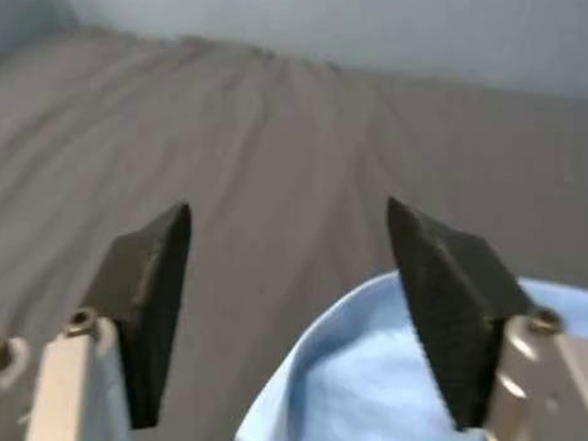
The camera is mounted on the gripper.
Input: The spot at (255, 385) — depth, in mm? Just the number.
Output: 301
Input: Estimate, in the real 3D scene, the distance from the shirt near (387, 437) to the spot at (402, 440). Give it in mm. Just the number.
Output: 8
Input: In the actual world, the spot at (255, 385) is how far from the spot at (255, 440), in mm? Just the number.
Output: 65
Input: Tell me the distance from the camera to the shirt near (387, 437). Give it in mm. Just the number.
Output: 232
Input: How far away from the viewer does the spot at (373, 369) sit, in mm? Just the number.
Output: 251
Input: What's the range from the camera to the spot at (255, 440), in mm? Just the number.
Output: 237
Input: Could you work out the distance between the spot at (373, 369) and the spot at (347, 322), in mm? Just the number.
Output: 25
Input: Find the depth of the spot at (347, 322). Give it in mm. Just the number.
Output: 258
